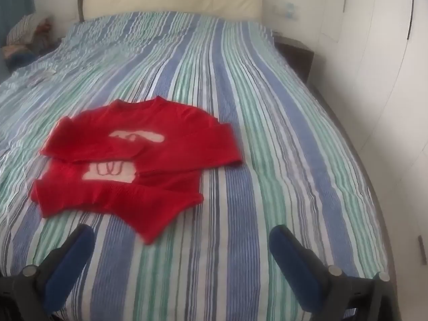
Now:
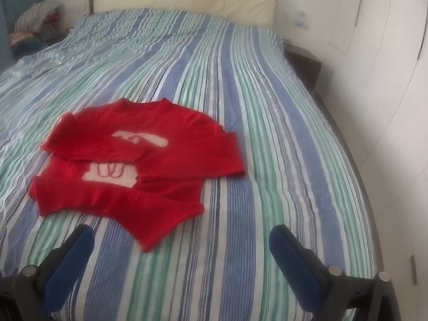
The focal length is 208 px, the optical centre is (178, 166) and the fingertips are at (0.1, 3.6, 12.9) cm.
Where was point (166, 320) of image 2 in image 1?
[173, 313]
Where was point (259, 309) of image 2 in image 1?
[267, 296]
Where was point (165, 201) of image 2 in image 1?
[165, 193]
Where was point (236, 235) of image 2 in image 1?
[238, 221]
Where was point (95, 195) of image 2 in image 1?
[96, 193]
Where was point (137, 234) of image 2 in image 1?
[139, 227]
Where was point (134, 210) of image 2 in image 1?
[134, 204]
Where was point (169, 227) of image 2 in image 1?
[170, 219]
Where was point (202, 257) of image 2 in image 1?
[205, 246]
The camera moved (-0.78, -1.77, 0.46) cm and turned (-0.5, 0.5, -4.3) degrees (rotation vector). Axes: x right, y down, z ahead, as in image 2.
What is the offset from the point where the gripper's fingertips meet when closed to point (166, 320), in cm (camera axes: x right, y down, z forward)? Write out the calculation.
In image 1: (173, 313)
Lens distortion: too large to triangulate
Depth ~ 23.9 cm
Right of the camera ~ -1.7 cm
Down from the camera ~ 22.3 cm
Offset = (right, down, depth) - fingertips = (-1.7, 22.3, 23.9) - (0.1, 3.6, 12.9) = (-1.8, 18.7, 11.0) cm
Would closing now pinch that exact spot? no
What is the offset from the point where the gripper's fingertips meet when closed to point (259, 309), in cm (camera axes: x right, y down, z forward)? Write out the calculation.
In image 1: (267, 296)
Lens distortion: too large to triangulate
Depth ~ 24.7 cm
Right of the camera ~ 12.5 cm
Down from the camera ~ 22.1 cm
Offset = (right, down, depth) - fingertips = (12.5, 22.1, 24.7) - (0.1, 3.6, 12.9) = (12.4, 18.5, 11.8) cm
Would closing now pinch that exact spot? no
